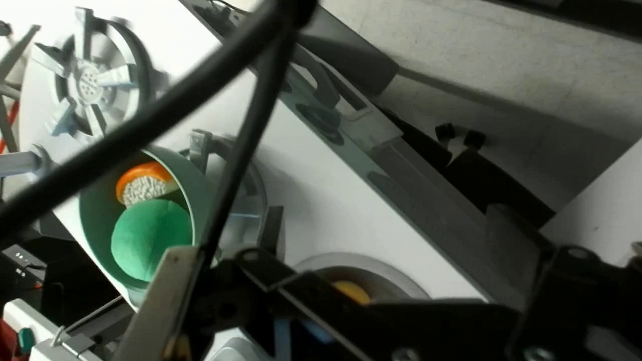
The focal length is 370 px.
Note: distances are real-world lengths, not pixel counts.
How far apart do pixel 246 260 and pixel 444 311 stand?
0.057 meters

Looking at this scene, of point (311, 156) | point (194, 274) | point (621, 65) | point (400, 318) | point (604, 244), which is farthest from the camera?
point (621, 65)

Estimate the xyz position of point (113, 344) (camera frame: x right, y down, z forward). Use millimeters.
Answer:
(-601, 473, 1066)

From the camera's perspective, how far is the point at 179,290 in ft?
0.317

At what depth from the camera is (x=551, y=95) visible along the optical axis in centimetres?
102.7

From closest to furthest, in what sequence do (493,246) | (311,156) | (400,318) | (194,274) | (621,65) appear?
(400,318), (194,274), (493,246), (311,156), (621,65)

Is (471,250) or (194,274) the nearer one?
(194,274)

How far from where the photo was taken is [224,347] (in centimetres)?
36.6

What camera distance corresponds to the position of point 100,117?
37.3 centimetres

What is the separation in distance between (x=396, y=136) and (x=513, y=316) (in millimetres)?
521

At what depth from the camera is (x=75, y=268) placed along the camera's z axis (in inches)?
52.00

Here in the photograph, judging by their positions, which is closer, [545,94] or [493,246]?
[493,246]

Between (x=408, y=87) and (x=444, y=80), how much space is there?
0.109m

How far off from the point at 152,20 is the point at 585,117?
1.101 meters

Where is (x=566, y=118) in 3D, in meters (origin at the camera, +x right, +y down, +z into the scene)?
(0.682, -0.175, 1.023)

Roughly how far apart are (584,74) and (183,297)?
121.1 centimetres

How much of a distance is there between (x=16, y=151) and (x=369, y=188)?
1.490ft

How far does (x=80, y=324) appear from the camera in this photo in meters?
1.155

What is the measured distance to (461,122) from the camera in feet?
3.679

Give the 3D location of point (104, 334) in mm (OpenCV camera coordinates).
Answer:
(-642, 456, 1092)

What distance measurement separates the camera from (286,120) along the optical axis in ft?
1.032

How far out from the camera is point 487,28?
1.055 m

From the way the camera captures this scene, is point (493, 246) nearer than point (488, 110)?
Yes
